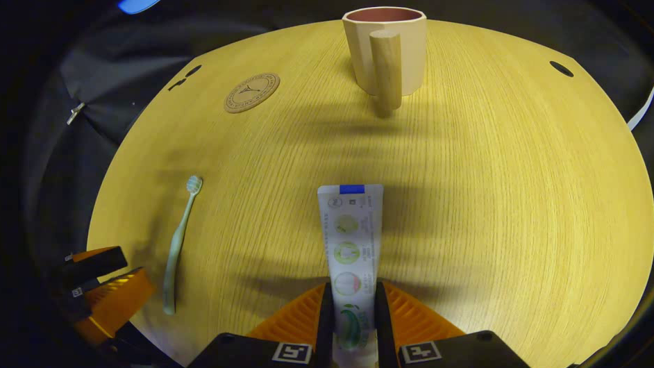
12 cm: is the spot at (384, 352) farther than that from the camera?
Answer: no
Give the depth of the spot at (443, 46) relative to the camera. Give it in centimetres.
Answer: 24.7 cm
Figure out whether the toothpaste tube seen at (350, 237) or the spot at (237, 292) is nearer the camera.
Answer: the toothpaste tube seen at (350, 237)
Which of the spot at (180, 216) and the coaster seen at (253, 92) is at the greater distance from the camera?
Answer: the coaster seen at (253, 92)
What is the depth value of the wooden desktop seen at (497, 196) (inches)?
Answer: 5.5 in
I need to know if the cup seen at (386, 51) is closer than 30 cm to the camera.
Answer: yes
